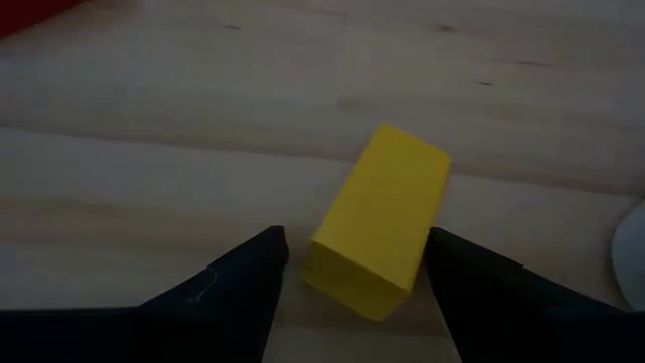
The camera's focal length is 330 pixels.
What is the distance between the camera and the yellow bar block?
Around 8.7 cm
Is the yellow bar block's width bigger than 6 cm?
No
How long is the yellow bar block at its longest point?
Around 5.8 cm
